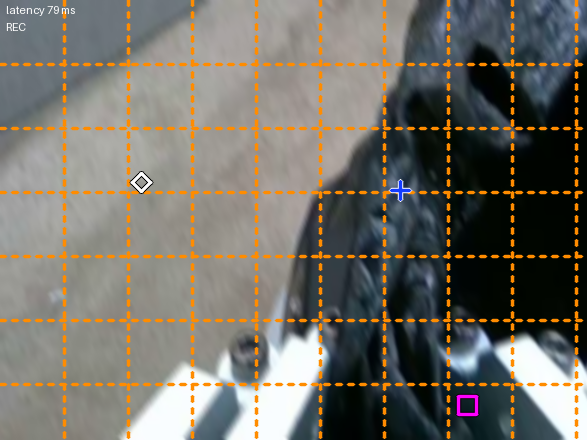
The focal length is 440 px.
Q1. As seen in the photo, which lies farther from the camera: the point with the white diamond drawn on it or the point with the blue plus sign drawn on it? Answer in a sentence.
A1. I'd go with the point with the white diamond drawn on it.

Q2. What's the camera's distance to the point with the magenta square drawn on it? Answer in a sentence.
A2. It's about 94 millimetres away.

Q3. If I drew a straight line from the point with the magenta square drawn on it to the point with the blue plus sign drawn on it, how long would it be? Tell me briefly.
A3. Around 40 millimetres.

